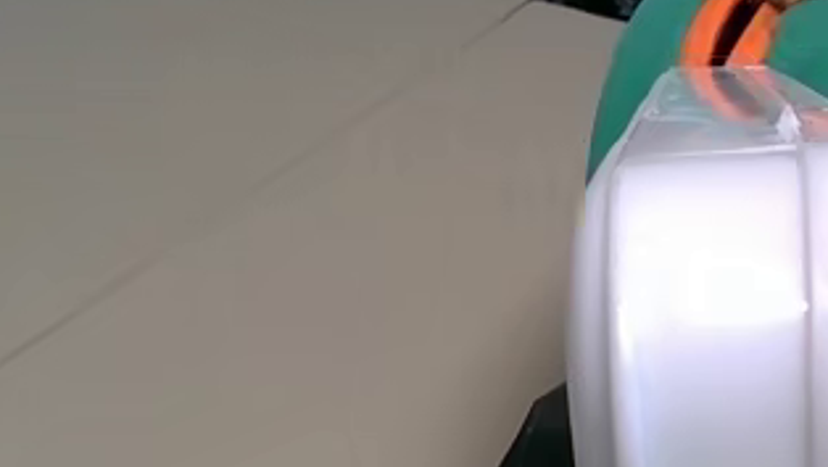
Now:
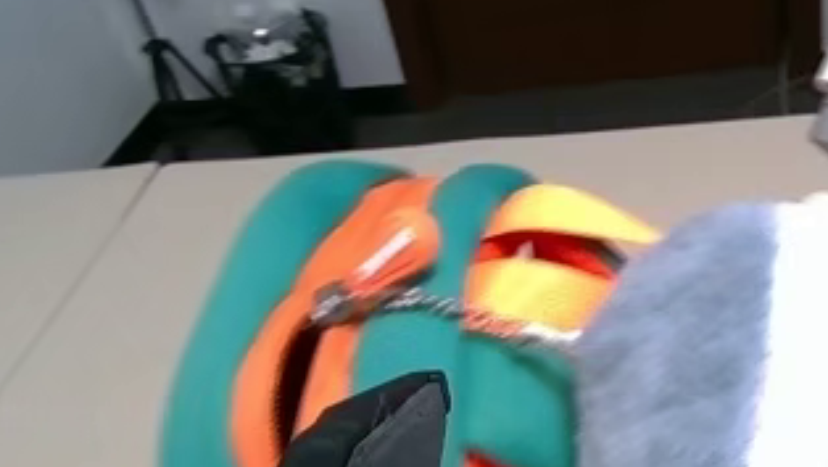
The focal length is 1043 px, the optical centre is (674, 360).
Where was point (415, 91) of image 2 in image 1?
hidden
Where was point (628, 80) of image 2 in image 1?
out of view
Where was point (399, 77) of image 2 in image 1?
hidden
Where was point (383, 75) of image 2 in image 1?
hidden
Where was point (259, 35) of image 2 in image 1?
out of view
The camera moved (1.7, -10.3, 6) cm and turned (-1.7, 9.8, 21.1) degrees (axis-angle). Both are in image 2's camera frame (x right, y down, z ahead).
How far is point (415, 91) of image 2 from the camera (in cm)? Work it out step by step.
Match in image 1: hidden, so can't triangulate
Depth ≈ 245.1 cm
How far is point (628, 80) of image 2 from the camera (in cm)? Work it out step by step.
Match in image 1: out of view, so can't triangulate
Depth ≈ 249.3 cm
